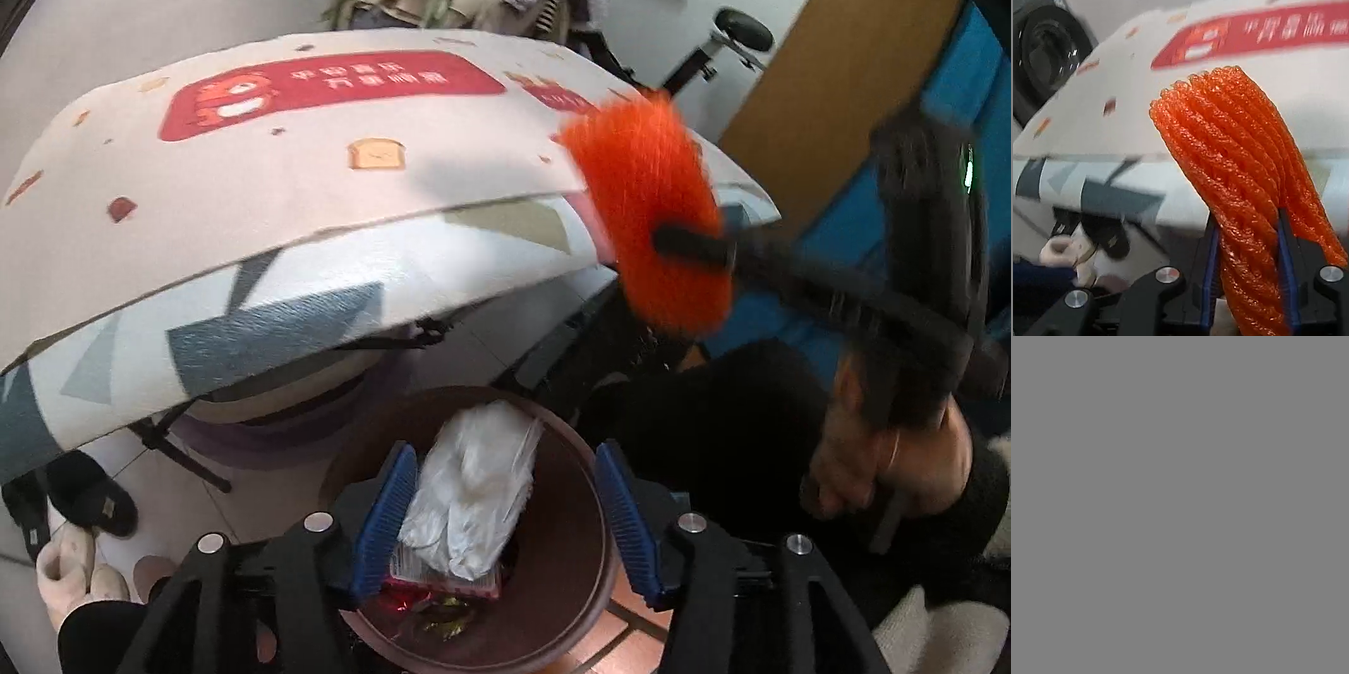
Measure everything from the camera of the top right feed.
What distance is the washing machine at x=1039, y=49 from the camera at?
Around 118.0 cm.
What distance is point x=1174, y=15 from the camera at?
Around 64.6 cm.
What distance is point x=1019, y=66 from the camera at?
Around 96.3 cm.
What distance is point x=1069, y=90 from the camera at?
Around 56.3 cm.
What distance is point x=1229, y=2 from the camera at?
Around 57.9 cm.
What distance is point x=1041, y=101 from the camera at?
Around 106.4 cm.
